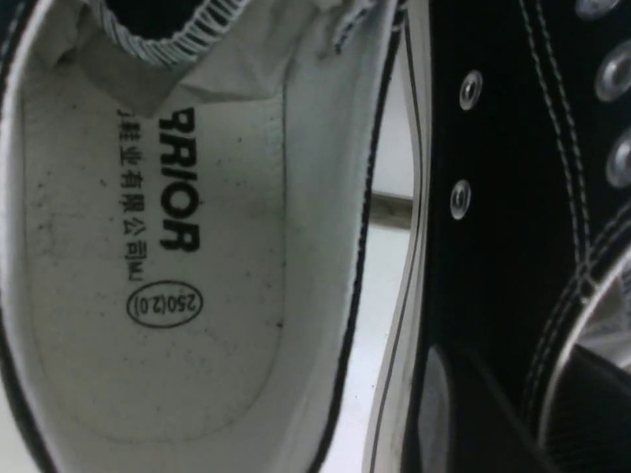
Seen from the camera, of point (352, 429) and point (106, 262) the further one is point (352, 429).
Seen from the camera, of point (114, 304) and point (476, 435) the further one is point (114, 304).
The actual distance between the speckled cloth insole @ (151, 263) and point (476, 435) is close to 8 centimetres.
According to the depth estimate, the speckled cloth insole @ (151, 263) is 13 centimetres from the camera.
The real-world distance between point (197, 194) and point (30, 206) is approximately 4 centimetres.
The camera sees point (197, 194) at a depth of 13 centimetres.
